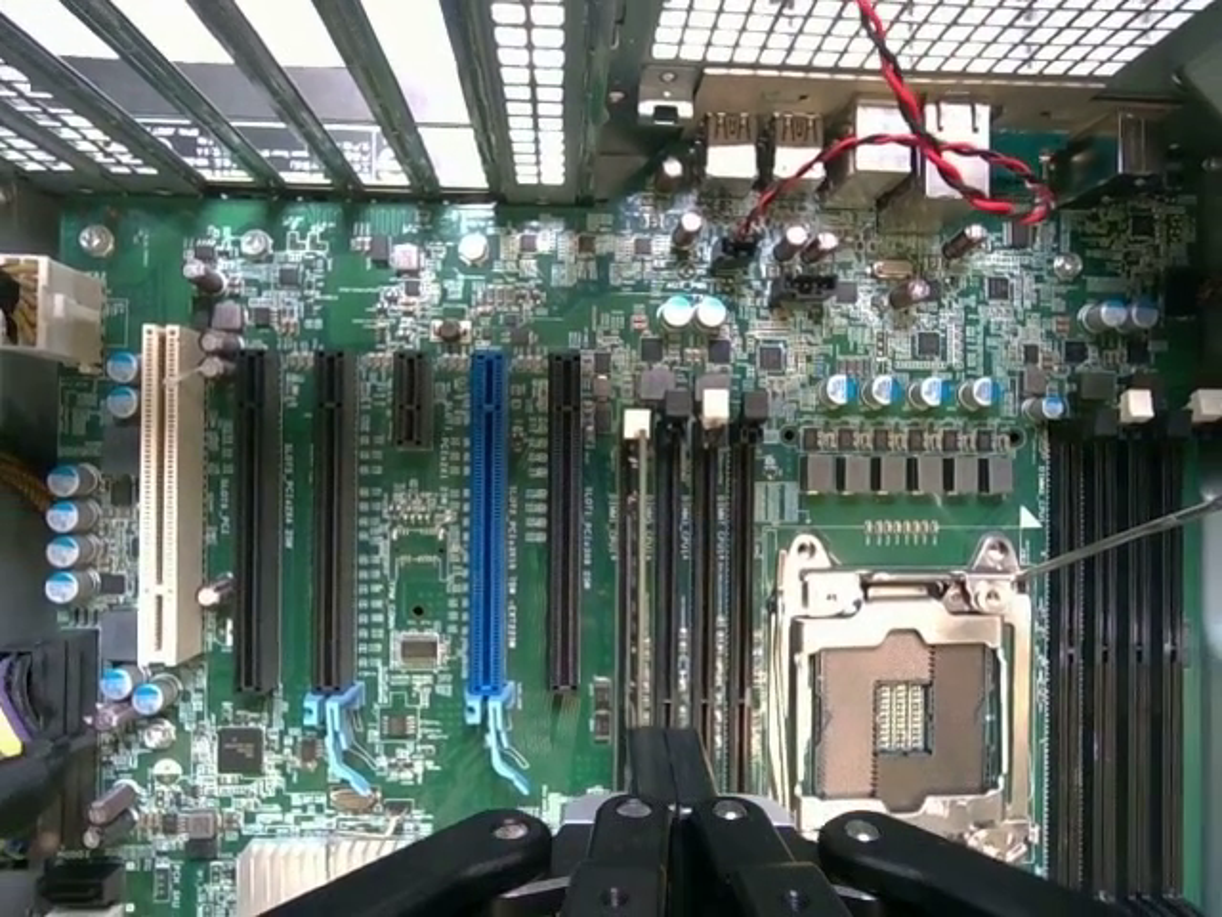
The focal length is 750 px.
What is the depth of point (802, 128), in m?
0.20
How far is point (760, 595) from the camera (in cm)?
21.3
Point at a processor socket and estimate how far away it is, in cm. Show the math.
Position in the image: (898, 715)
Edge pixels: (770, 697), (1030, 697)
Apparent size = 1030 − 770 = 260 px
Physical size ≈ 7.8 cm
Distance = focal length × physical size / apparent size = 750 × 7.8 / 260 = 22.5 cm
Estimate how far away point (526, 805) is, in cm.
20.9
